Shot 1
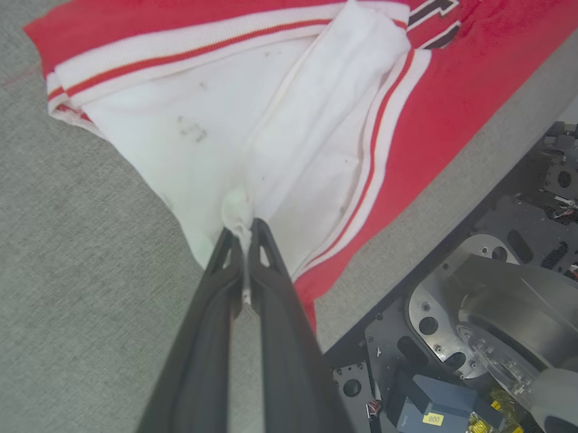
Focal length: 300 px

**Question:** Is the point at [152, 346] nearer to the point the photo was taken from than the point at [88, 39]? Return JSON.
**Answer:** {"value": false}

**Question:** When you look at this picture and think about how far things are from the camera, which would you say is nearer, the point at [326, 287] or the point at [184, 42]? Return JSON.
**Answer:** {"value": "point at [184, 42]"}

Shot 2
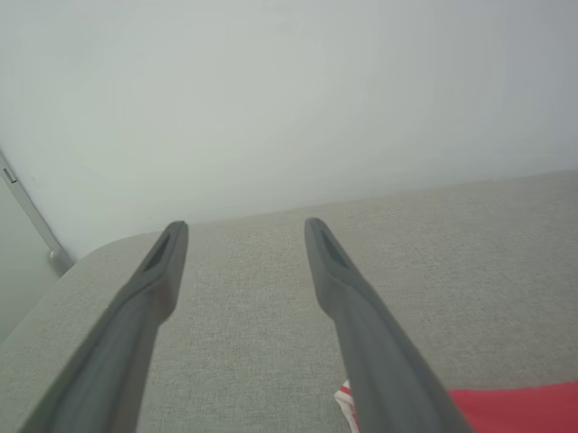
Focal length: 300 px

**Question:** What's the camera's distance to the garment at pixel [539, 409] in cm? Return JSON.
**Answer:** {"value_cm": 18.7}

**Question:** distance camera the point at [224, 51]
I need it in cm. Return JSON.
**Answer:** {"value_cm": 51.1}

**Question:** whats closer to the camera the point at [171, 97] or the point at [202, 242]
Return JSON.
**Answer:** {"value": "point at [202, 242]"}

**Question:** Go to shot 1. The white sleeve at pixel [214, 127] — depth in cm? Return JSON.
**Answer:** {"value_cm": 14.6}

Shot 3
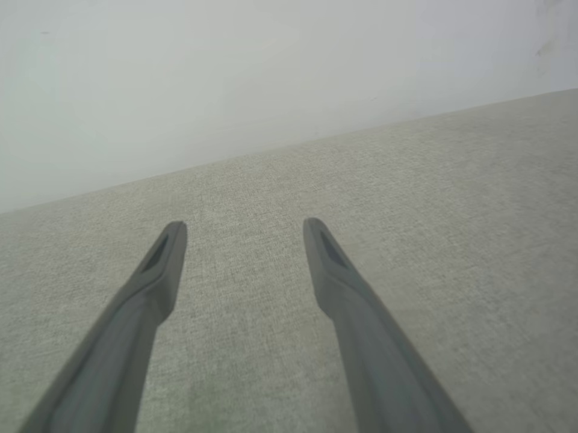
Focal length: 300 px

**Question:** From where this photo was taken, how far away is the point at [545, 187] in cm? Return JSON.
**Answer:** {"value_cm": 21.7}

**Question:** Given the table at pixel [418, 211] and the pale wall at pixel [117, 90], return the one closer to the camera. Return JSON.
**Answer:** {"value": "table"}

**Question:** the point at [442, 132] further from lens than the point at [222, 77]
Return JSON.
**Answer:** {"value": false}

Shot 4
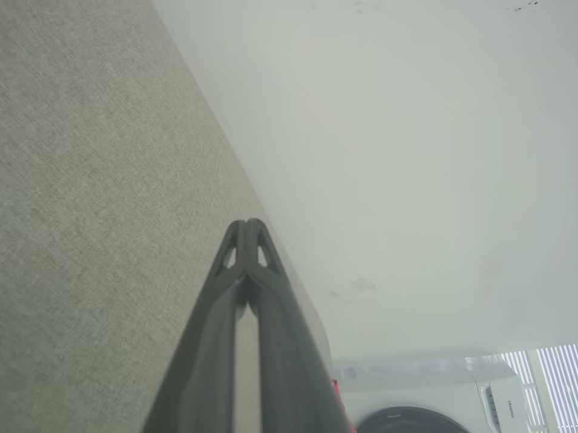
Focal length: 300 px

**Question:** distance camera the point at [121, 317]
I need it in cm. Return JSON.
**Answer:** {"value_cm": 17.7}

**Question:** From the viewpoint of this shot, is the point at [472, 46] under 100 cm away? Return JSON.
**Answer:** {"value": true}

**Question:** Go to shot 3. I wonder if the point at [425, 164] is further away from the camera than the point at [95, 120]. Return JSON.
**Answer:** {"value": false}

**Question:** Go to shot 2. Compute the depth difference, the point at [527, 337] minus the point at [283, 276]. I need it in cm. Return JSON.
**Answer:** {"value_cm": -9.7}

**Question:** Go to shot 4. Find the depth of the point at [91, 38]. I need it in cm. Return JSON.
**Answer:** {"value_cm": 19.7}

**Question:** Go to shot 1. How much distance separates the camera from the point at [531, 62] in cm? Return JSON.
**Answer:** {"value_cm": 19.7}

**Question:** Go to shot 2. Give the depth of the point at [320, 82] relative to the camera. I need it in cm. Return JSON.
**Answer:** {"value_cm": 54.1}

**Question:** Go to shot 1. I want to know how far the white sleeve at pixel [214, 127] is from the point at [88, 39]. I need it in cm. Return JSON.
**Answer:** {"value_cm": 7.1}

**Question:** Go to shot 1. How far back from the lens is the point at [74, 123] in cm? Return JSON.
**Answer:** {"value_cm": 13.6}

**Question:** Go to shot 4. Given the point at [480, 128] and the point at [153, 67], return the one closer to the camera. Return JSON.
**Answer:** {"value": "point at [153, 67]"}

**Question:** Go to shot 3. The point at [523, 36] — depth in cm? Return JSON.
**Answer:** {"value_cm": 55.7}

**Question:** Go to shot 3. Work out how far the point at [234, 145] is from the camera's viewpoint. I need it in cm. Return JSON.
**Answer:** {"value_cm": 51.7}

